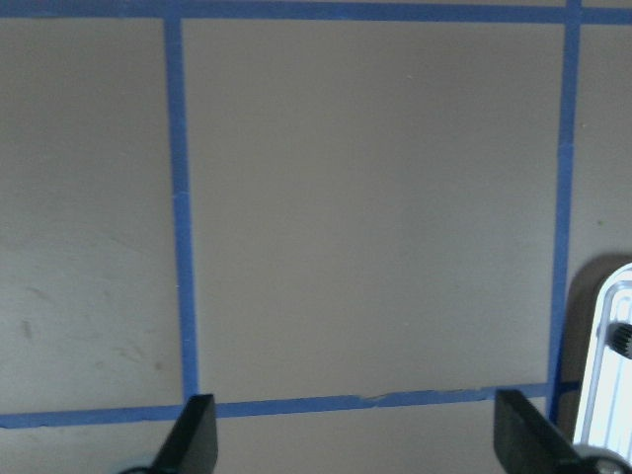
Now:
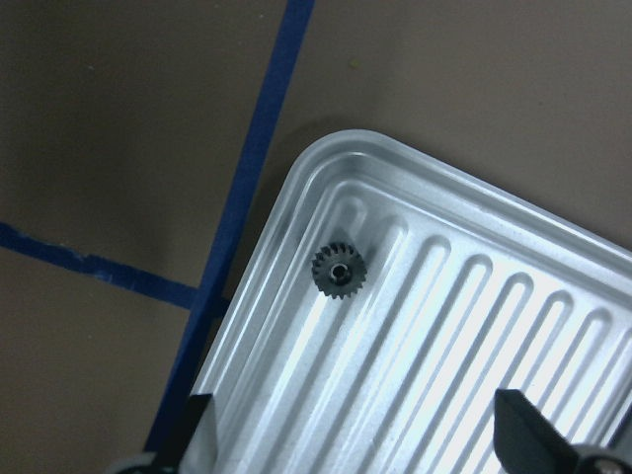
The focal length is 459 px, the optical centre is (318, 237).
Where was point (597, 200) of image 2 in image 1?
out of view
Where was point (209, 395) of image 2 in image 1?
on the gripper
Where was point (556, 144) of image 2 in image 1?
out of view
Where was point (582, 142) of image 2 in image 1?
out of view
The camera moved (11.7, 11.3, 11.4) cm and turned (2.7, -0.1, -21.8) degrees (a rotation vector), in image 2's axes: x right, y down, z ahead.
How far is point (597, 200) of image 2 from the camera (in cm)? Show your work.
In image 1: out of view, so can't triangulate
Estimated depth ≈ 19.5 cm
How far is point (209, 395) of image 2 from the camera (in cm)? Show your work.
In image 1: it moves with the camera, so can't triangulate
Estimated depth ≈ 14.4 cm
